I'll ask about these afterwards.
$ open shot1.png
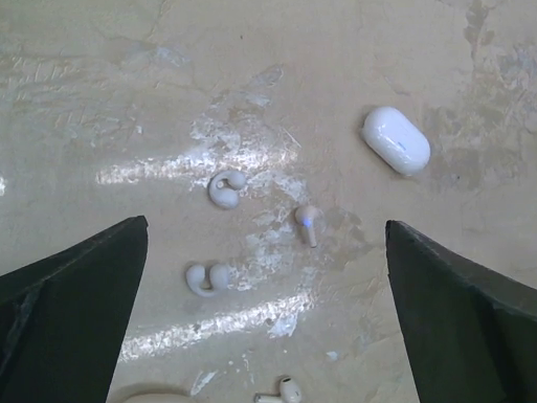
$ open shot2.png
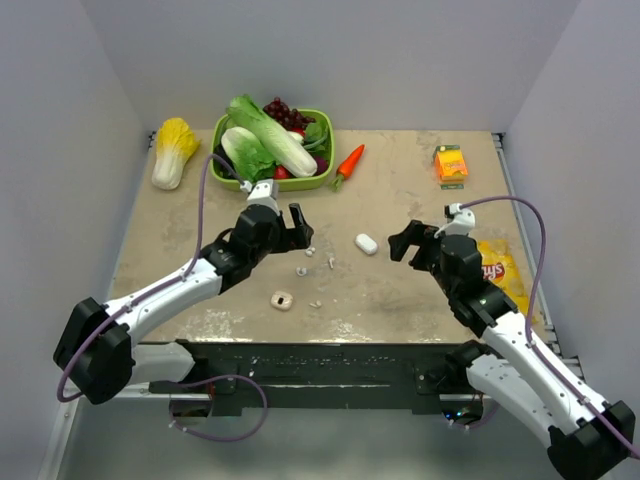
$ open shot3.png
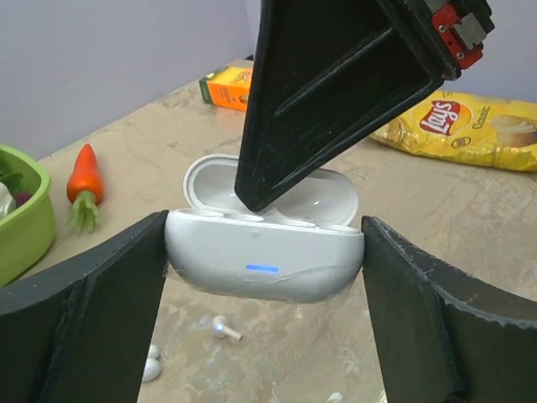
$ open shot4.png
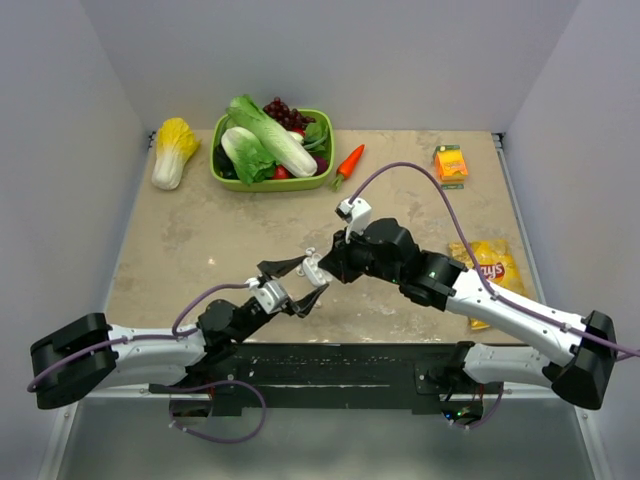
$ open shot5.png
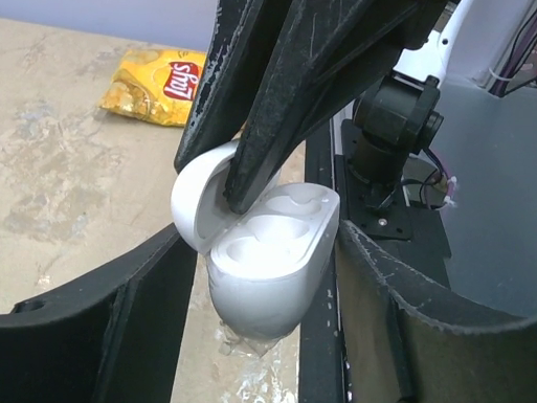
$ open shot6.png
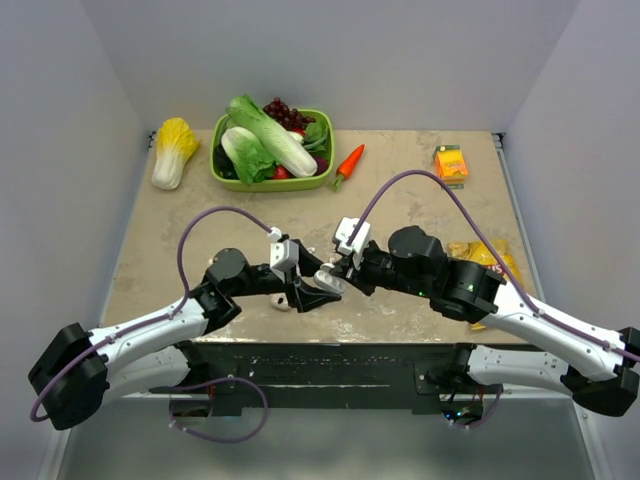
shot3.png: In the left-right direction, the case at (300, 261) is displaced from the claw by 1.2cm right.
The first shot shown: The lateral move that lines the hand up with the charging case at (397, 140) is 10.0cm right.
